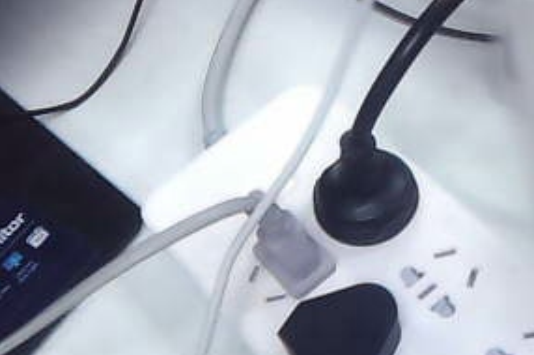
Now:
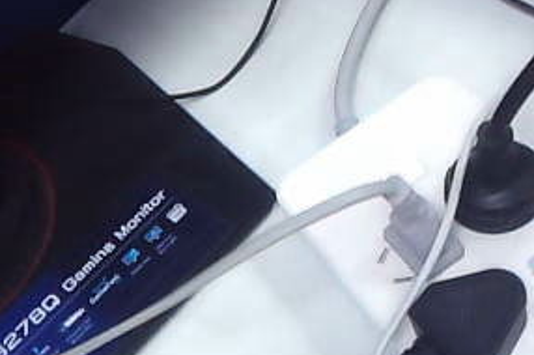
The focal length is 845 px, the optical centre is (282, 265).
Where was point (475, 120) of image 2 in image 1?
[340, 130]
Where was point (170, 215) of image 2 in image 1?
[31, 240]
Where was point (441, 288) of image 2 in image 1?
[312, 306]
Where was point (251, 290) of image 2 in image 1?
[118, 316]
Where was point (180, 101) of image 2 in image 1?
[39, 117]
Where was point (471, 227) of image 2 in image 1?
[340, 239]
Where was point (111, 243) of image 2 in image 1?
out of view
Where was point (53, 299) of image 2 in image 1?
out of view
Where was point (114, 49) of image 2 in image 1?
out of view
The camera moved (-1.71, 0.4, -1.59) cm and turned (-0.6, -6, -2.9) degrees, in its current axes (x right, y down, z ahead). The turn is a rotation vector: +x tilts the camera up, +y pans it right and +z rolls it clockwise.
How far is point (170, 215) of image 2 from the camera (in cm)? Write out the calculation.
In image 1: (31, 240)
Lens distortion: small
Without the rotation = (31, 240) rotated by (0.6, 6, 2.9) degrees = (126, 222)
Shift in x = 126 - 170 = -44 px
Pixels from centre = 126 - 282 = -156 px
Depth = (focal length * move right - pixels from centre * move ahead) / shift = (845 * (-1.71) - (-156) * (-1.59)) / (-44) = (-1444.95 - 248.04) / (-44) = -1692.99 / (-44) = 38.5 cm
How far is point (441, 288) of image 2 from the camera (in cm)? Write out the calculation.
In image 1: (312, 306)
Lens distortion: small
Without the rotation = (312, 306) rotated by (0.6, 6, 2.9) degrees = (399, 301)
Shift in x = 399 - 441 = -42 px
Pixels from centre = 399 - 282 = 117 px
Depth = (focal length * move right - pixels from centre * move ahead) / shift = (845 * (-1.71) - 117 * (-1.59)) / (-42) = (-1444.95 - (-186.03)) / (-42) = -1258.92 / (-42) = 30.0 cm
